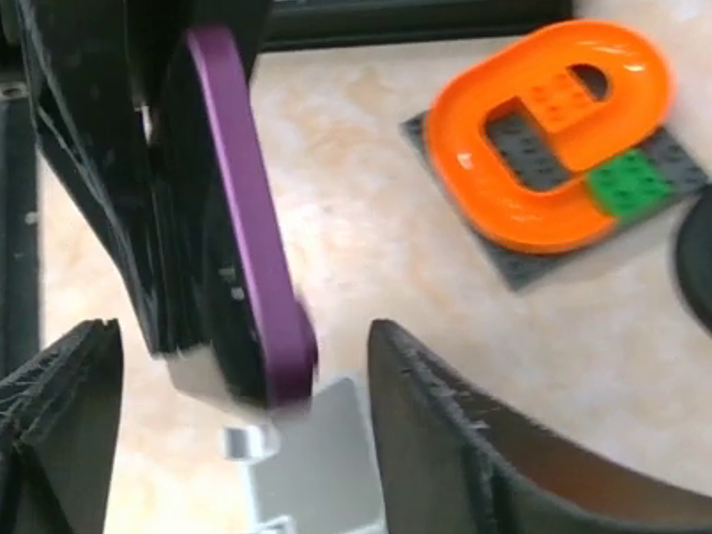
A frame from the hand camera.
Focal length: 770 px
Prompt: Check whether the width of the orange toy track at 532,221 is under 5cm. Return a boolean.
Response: false

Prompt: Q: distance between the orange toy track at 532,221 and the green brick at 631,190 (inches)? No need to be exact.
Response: Roughly 2in in a straight line.

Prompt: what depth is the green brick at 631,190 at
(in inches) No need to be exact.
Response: That's 16in.

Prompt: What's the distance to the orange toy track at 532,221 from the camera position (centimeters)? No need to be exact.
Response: Roughly 42cm.

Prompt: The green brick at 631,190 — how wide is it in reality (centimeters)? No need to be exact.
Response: Roughly 4cm.

